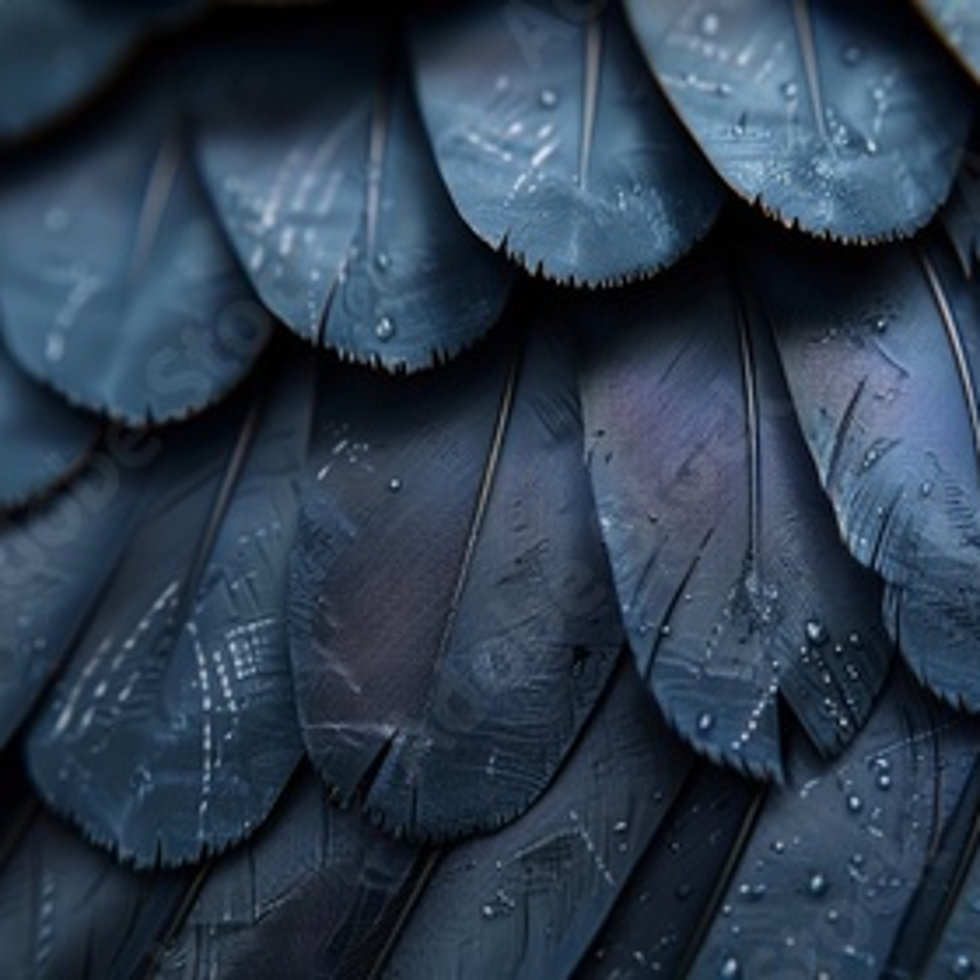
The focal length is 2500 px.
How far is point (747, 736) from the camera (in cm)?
16.5
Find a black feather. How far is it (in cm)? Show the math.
Pixel: (722, 526)
Endpoints: (649, 292), (778, 771)
Size in the image = √((778 - 649)² + (771 - 292)²) = 496 px
True size ≈ 3.3 cm
Distance = focal length × true size / size in the image = 2500 × 3.3 / 496 = 16.6 cm
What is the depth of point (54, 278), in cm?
16.5
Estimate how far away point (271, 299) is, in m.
0.164
